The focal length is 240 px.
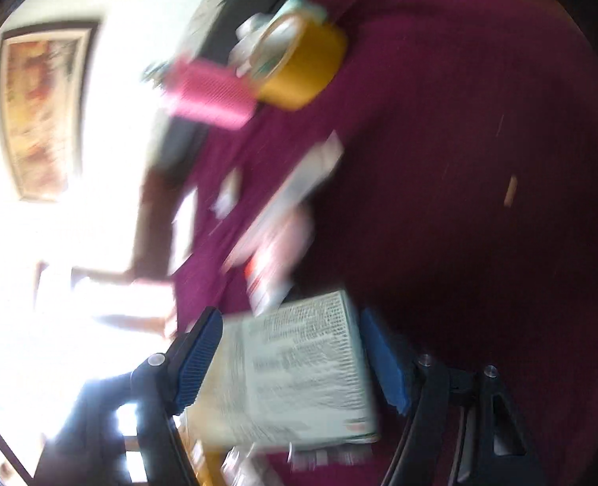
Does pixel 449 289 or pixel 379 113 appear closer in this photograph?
pixel 449 289

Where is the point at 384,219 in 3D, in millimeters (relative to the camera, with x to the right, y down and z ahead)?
(50, -14, 136)

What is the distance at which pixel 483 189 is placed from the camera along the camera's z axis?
8.9cm

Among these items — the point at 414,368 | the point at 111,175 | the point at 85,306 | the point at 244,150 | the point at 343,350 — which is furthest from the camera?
the point at 85,306

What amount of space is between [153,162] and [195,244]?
1416mm

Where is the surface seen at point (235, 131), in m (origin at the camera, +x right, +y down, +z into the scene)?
(-0.104, -0.188, 0.370)

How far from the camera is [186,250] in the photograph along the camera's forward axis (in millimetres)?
523

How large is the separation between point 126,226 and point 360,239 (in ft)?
8.483

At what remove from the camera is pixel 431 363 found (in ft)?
0.224

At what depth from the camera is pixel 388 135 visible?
0.138m

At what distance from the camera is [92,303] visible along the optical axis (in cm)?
209.9

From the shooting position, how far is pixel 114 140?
1.268m

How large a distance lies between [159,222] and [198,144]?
0.639 m

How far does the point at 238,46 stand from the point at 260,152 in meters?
0.215

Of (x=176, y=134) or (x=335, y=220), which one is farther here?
(x=176, y=134)

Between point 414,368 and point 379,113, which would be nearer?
point 414,368

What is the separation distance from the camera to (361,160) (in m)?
0.155

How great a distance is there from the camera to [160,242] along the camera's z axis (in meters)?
1.482

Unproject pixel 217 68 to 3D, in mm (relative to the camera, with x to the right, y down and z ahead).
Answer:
(-128, -283, 303)

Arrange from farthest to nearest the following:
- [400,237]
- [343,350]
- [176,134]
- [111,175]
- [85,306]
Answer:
[85,306] > [111,175] > [176,134] > [400,237] > [343,350]

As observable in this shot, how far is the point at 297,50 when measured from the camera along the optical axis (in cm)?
16.3

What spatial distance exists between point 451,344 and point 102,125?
1.957 meters

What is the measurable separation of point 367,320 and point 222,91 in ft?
1.230
